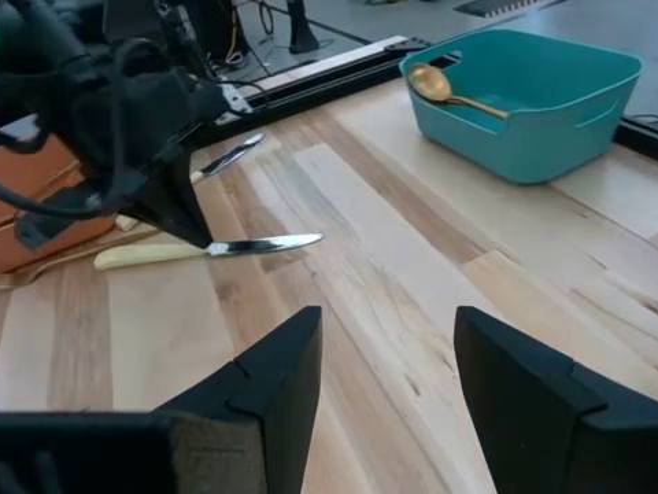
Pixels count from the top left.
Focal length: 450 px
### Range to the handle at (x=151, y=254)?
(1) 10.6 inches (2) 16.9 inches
(2)

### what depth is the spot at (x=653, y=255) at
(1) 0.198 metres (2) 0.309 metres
(2)

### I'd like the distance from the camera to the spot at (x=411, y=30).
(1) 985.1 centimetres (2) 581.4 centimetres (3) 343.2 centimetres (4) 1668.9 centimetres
(3)

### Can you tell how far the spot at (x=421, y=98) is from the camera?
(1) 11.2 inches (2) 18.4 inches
(2)

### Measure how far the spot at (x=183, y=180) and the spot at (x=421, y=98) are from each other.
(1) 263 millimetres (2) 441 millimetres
(1)

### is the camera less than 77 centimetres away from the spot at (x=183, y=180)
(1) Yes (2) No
(1)

